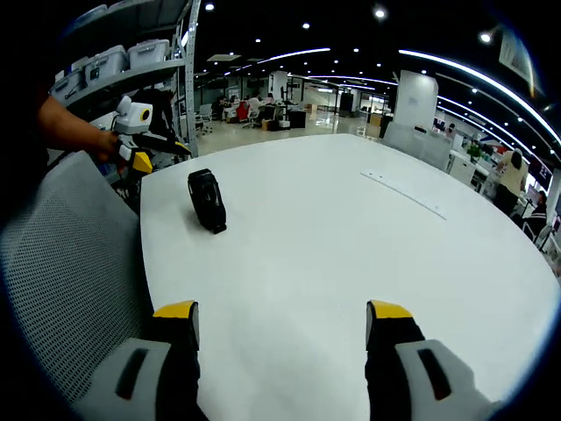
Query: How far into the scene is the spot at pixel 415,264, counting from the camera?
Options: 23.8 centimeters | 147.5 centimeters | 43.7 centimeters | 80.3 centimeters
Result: 23.8 centimeters
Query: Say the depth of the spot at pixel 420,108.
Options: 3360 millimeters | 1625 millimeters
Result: 3360 millimeters
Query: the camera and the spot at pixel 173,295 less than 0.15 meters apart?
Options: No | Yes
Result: No
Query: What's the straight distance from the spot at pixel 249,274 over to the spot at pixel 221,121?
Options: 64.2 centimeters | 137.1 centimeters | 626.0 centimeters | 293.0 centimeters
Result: 626.0 centimeters
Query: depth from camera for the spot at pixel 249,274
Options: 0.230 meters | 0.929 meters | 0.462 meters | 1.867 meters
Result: 0.230 meters
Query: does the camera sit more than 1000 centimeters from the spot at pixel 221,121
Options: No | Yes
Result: No
